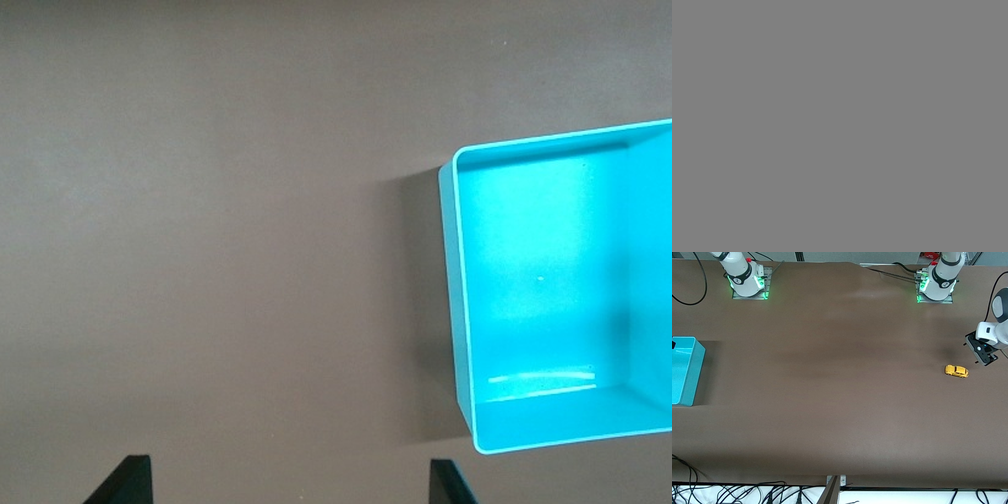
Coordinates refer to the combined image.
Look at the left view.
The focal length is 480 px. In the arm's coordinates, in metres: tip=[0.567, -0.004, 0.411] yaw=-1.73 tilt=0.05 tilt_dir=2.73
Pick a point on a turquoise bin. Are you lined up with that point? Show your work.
Turquoise bin: pixel (451, 282)
Going straight down, the gripper lands at: (319, 287)
Error right in the image ≈ 0.156 m
Error up in the image ≈ 0.008 m
Image right, in the arm's axes = (cos(yaw), sin(yaw)) = (cos(-1.73), sin(-1.73)) = (-0.159, -0.987)
Image up, in the arm's axes = (-sin(yaw), cos(yaw)) = (0.987, -0.159)
Move = error right × image right + error up × image up = 0.156 × (-0.159, -0.987) + 0.008 × (0.987, -0.159) = (-0.017, -0.155) m
Goal = tip + move = (0.567, -0.004) + (-0.017, -0.155) = (0.550, -0.159) m
Distance to move = √((-0.017)² + (-0.155)²) = 0.156 m
Lined up (within 0.02 m)? 0.156 ≥ 0.02, so no
